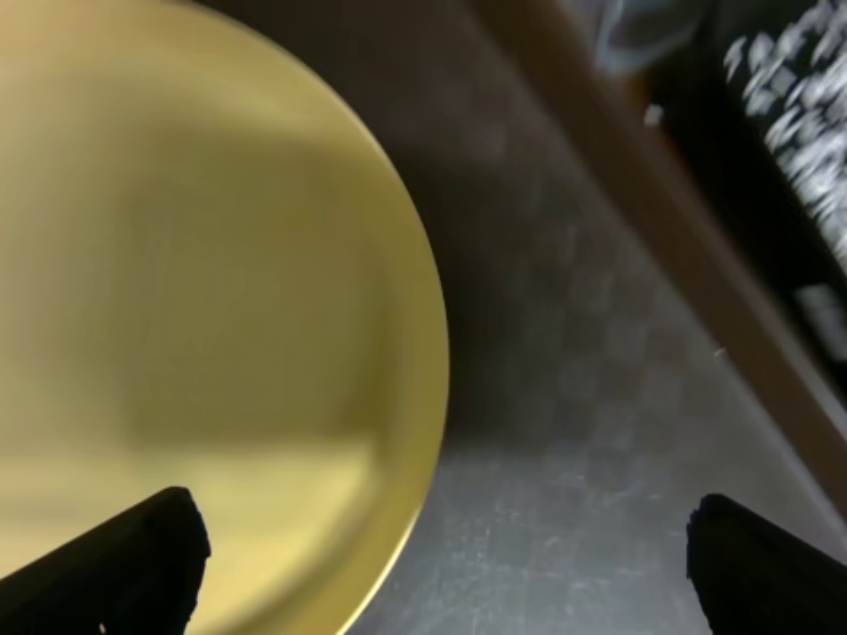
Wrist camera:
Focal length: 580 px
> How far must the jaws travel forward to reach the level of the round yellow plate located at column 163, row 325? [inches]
2.7
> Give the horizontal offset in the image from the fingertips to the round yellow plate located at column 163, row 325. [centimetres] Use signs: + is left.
7.8
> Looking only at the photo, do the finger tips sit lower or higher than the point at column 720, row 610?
higher
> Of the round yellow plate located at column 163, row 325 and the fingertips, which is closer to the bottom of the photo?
the fingertips
